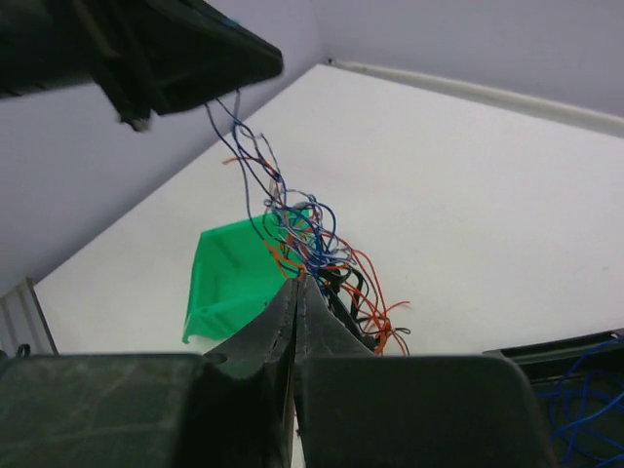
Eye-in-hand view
### Can you tell me which is farther away, the spot at pixel (437, 173) or the spot at pixel (238, 114)? Tell me briefly.
The spot at pixel (238, 114) is deeper.

### Is the spot at pixel (579, 274) more distant from the camera than 30 centimetres?
Yes

### I want to know how far the spot at pixel (440, 319) is from the spot at pixel (549, 113). Tell me briefly.
Approximately 37.4 centimetres.

### If you measured straight from the spot at pixel (437, 173) to the spot at pixel (406, 249) with a ruler, what would you get? Tell me briefly.
Just about 13.6 centimetres.

### What is the distance between the camera and the spot at pixel (364, 20)? Tell me briefly.
73.6 centimetres or so.

